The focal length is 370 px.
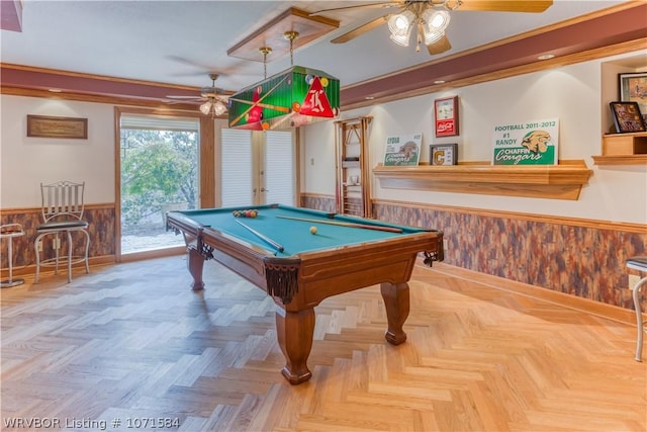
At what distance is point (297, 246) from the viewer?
2.41m

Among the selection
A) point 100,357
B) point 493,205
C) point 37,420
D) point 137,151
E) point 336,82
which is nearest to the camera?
point 37,420

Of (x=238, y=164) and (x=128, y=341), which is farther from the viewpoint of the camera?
(x=238, y=164)

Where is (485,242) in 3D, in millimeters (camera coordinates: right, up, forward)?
(1821, -295, 4156)

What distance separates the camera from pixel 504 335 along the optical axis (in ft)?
9.55

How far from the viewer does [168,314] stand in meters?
3.36

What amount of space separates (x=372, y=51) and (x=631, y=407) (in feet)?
11.2

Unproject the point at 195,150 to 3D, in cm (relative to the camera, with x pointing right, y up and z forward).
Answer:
(-204, 105, 589)

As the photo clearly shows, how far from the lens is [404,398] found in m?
2.13

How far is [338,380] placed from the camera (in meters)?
2.31

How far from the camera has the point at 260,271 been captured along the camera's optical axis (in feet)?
7.43

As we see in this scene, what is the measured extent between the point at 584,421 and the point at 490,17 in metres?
2.79

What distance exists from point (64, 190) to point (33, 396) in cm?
341

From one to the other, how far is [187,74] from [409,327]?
3886 mm

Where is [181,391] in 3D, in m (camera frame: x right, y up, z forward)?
(-0.84, -1.04, 2.20)

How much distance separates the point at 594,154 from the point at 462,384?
2376 mm

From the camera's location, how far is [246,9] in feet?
8.96

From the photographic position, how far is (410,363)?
8.25 ft

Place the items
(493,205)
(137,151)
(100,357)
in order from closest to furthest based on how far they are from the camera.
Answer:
(100,357), (493,205), (137,151)

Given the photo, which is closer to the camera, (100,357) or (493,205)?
(100,357)

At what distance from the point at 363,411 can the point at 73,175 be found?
481cm

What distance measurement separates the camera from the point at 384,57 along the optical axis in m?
3.94

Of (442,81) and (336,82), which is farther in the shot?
(442,81)
